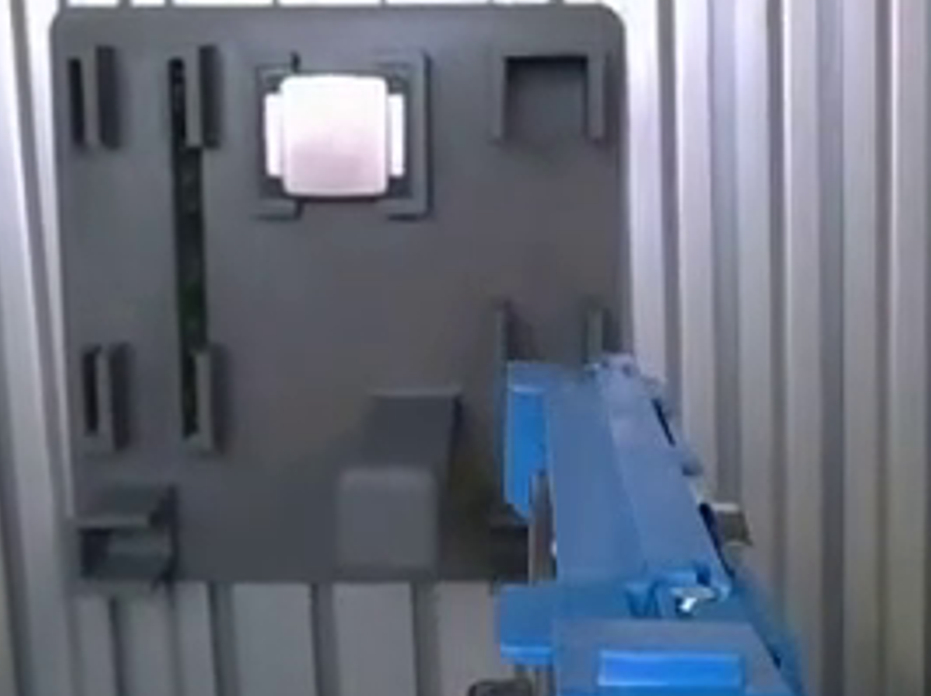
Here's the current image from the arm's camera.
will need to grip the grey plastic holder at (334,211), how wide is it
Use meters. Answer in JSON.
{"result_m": 0.206}

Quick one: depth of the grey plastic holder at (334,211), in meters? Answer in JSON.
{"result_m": 0.507}

